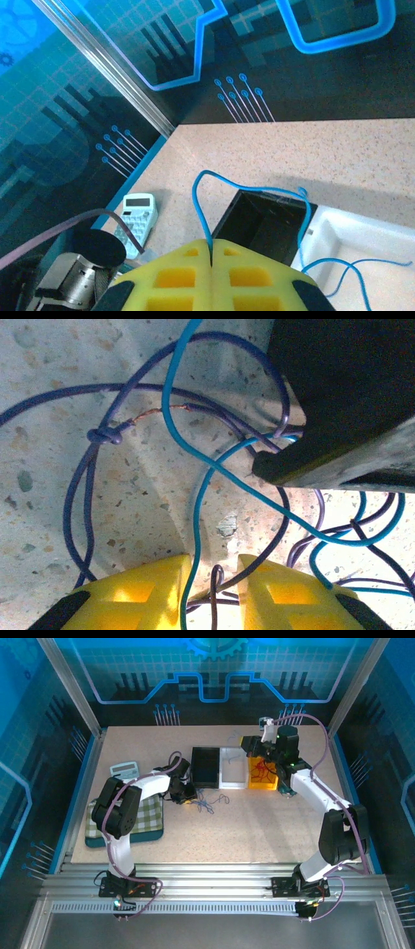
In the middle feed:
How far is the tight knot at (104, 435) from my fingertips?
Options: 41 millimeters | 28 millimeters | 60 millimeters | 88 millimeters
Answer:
60 millimeters
